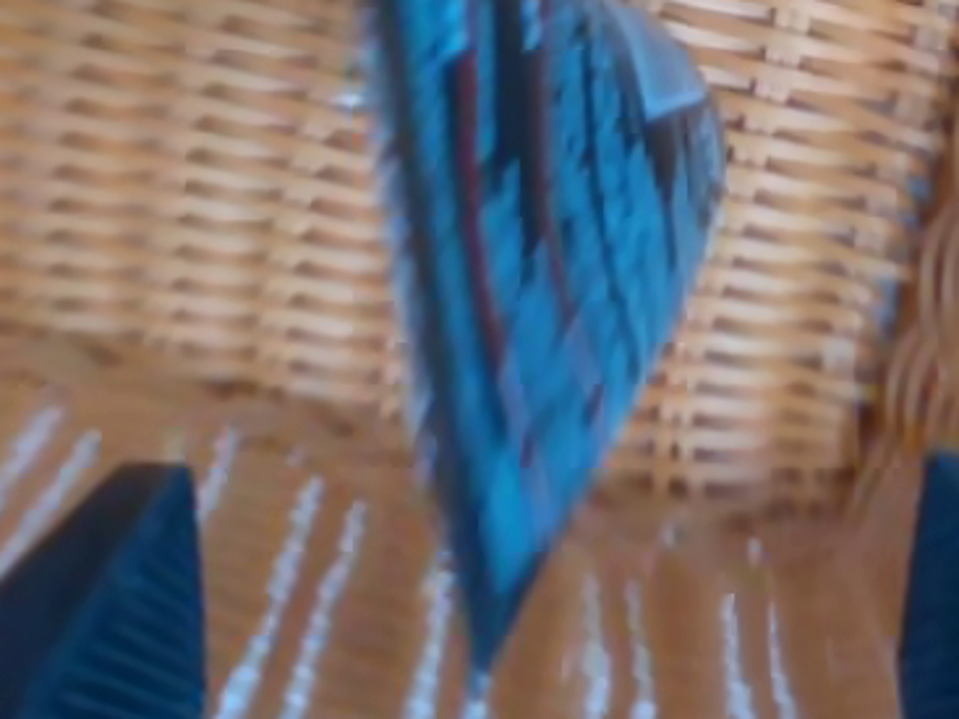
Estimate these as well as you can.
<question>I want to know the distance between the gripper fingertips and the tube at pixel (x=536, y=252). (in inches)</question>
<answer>2.0 in</answer>
